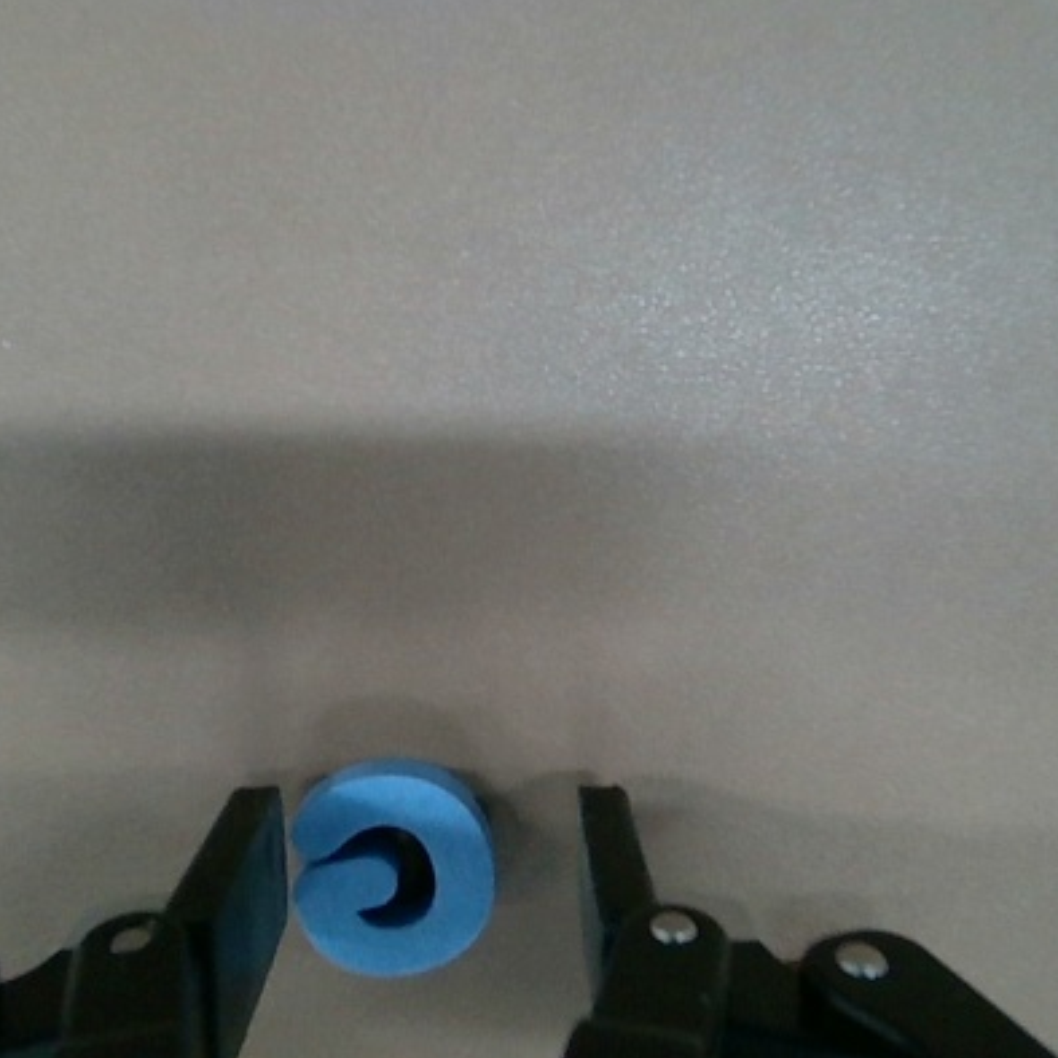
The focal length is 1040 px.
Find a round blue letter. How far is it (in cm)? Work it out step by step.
Pixel: (393, 868)
Endpoints: (389, 762), (399, 974)
Size in pixels = √((399 − 389)² + (974 − 762)²) = 212 px
Actual size ≈ 3.2 cm
Distance from the camera = focal length × actual size / size in pixels = 1040 × 3.2 / 212 = 15.7 cm
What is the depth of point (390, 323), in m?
0.156
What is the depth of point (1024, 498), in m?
0.155
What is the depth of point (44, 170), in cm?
15.7
